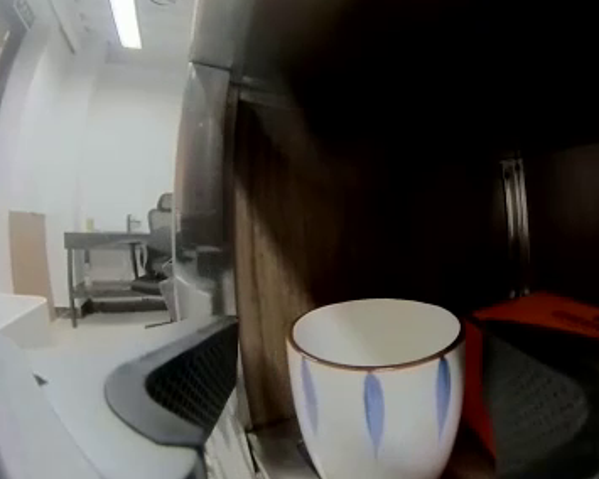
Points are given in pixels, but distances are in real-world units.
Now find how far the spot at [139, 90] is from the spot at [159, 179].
1.09 metres
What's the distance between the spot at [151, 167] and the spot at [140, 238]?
0.93 metres
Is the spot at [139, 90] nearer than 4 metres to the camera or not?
yep
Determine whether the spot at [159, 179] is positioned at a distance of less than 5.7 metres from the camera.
yep
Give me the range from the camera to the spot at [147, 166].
2.66 metres
